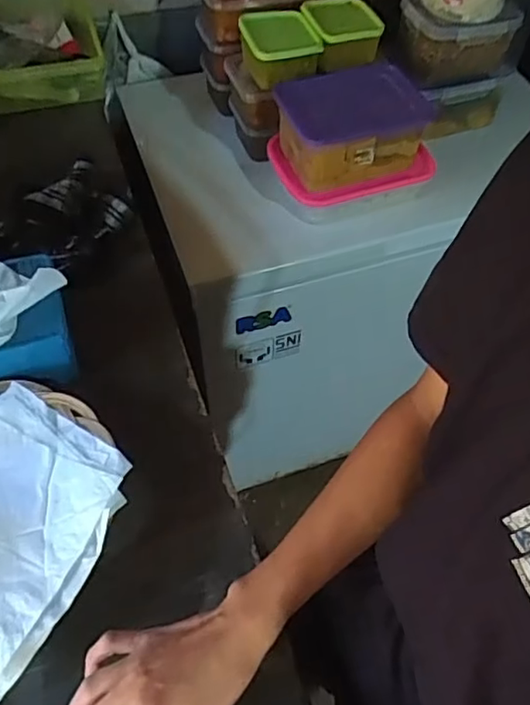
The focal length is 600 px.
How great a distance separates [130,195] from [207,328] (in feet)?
0.778

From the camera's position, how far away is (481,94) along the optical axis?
103.3cm

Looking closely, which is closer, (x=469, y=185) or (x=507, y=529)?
(x=507, y=529)

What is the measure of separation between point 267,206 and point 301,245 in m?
0.088

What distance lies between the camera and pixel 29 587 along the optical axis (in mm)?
516

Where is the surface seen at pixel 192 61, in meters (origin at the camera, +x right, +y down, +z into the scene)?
(-0.142, -0.572, 1.181)

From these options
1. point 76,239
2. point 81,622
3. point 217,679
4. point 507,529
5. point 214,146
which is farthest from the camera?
point 214,146

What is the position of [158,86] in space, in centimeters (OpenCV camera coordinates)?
(-20.4, -51.1, 115.6)

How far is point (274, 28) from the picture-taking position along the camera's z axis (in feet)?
2.978

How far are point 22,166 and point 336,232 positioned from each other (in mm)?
498

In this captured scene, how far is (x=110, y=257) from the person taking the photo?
2.560ft

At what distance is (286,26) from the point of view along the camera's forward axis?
91.3cm

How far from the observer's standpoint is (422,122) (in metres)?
0.883

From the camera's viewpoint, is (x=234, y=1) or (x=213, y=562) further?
(x=234, y=1)

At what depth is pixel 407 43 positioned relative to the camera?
0.947m

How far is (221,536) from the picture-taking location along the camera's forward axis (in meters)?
0.589

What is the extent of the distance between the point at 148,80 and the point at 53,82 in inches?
11.49

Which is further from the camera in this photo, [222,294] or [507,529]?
[222,294]

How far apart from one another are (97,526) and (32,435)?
5.35 inches

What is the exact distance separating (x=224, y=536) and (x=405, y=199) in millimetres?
648

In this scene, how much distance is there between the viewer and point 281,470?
158.1 centimetres

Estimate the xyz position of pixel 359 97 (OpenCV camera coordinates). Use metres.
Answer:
(0.137, -0.370, 0.864)

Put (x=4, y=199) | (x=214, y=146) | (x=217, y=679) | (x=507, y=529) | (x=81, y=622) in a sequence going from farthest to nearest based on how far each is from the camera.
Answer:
(x=214, y=146)
(x=4, y=199)
(x=81, y=622)
(x=217, y=679)
(x=507, y=529)
